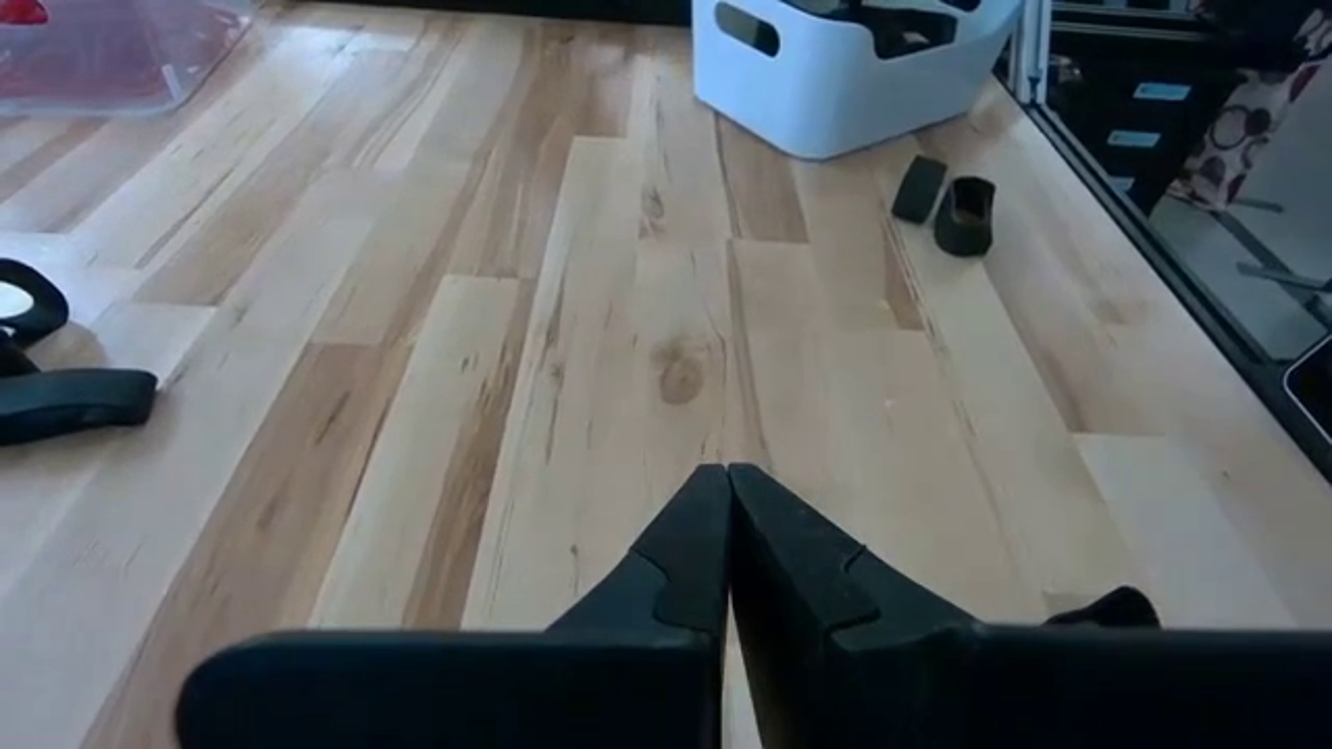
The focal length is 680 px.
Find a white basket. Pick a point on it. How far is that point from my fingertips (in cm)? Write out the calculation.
Where the fingertips would meet: pixel (733, 498), depth: about 11.0 cm
White basket: pixel (821, 96), depth: about 37.7 cm
Forward = object depth - fingertip depth = 37.7 - 11.0 = 26.7 cm
Right of the fingertips: about 7.4 cm
Down from the fingertips: about -17.8 cm
Distance = sqrt(forward^2 + right^2 + down^2) = sqrt(26.7^2 + 7.4^2 + (-17.8)^2) = 32.9 cm
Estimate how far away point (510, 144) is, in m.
0.398
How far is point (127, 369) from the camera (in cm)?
24.2
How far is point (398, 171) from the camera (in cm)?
36.9
